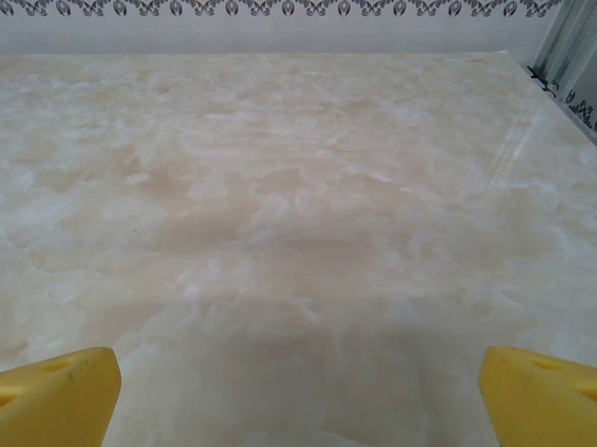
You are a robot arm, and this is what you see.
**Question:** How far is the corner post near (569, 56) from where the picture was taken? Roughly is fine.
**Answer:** 399 millimeters

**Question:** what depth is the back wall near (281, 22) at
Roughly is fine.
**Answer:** 400 millimeters

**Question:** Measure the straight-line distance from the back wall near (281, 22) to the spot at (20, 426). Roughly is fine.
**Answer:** 426 millimeters

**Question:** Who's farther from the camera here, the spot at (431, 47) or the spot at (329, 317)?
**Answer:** The spot at (431, 47)

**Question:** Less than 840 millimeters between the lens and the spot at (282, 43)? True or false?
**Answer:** True

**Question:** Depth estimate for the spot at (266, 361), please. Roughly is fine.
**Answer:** 174 millimeters

